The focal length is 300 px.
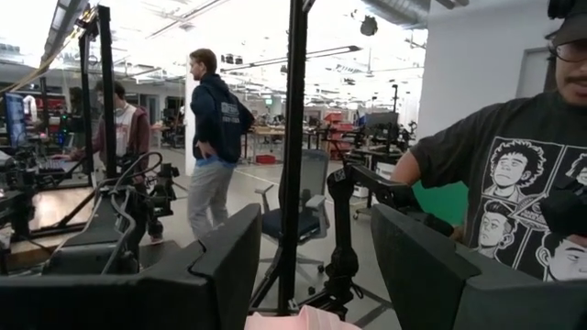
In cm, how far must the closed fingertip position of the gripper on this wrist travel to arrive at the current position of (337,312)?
94.0

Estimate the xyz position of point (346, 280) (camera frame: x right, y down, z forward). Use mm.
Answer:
(163, 366, 955)

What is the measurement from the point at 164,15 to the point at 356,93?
3.253 m

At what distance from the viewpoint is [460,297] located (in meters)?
0.059

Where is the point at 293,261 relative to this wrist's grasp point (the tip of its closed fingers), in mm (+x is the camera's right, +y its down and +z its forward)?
(-17, 221, 646)

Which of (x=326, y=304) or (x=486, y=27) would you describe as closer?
(x=326, y=304)

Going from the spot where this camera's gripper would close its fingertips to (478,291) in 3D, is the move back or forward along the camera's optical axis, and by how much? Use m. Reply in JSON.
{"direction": "back", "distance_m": 0.055}

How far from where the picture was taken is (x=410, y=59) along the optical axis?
4.443 meters

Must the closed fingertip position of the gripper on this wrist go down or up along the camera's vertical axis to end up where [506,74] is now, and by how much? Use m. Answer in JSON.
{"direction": "up", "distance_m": 0.788}

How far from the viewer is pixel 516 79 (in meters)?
2.387

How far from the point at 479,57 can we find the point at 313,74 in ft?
8.861

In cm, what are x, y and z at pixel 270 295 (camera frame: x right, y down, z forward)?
(-6.5, 32.6, 75.5)

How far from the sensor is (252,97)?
5.283m

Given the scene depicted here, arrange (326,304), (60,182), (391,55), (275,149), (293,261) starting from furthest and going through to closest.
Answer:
(275,149), (391,55), (60,182), (326,304), (293,261)

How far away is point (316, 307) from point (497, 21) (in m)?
2.802

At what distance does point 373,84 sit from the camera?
15.884 feet

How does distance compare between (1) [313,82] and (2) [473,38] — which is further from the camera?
(1) [313,82]

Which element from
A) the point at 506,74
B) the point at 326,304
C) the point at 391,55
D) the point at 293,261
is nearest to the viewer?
the point at 293,261

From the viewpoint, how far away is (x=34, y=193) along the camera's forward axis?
133.9 centimetres

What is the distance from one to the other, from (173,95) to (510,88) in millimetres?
4803

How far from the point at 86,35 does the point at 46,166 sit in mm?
963

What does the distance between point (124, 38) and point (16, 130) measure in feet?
10.740

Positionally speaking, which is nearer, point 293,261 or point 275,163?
point 293,261

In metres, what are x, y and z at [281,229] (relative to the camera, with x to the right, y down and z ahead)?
(-0.037, 0.159, 0.761)

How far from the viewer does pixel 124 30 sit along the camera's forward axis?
15.758 ft

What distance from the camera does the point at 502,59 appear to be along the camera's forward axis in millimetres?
2456

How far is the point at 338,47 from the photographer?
4385mm
